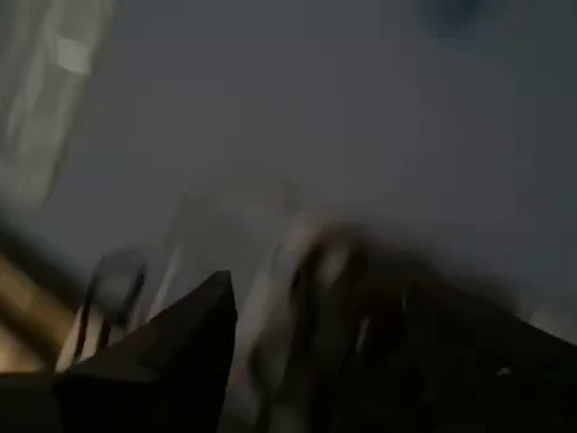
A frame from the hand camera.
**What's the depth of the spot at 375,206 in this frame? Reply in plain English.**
Close to 25.3 centimeters.

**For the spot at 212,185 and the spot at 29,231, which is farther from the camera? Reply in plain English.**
The spot at 29,231 is the more distant one.

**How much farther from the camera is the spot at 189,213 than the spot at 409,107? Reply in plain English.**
by 5.1 centimeters

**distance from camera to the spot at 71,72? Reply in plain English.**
34.2 centimeters from the camera.

